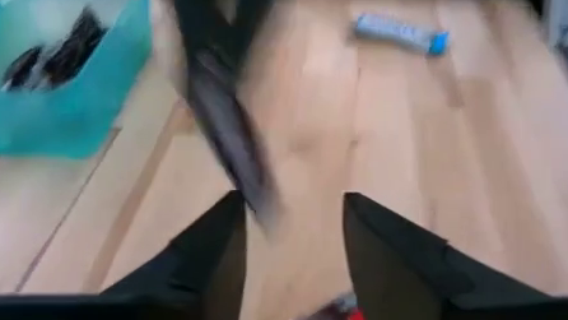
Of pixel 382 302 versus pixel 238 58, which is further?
pixel 238 58

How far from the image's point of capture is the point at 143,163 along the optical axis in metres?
0.289

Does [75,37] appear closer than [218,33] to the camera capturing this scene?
No

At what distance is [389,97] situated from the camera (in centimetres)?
34.3

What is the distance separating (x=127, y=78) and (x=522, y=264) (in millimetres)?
307

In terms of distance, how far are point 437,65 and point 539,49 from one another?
4.19 inches

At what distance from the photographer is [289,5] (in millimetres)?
454

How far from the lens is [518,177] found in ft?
0.930

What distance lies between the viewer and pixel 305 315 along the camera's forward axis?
0.217 meters

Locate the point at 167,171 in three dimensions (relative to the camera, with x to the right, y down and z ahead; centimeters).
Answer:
(-8.2, 0.8, 28.5)

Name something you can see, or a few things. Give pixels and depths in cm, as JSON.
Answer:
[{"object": "dark blurred bar", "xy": [227, 140], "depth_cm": 11.2}]

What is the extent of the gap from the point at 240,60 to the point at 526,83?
32.9 centimetres

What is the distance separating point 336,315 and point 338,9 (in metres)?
0.343

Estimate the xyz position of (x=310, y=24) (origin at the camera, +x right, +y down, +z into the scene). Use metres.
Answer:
(0.027, -0.142, 0.427)

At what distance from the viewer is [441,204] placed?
26.7 cm

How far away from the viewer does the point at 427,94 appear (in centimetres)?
34.5

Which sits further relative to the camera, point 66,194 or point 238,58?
point 66,194

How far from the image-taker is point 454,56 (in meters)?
0.385
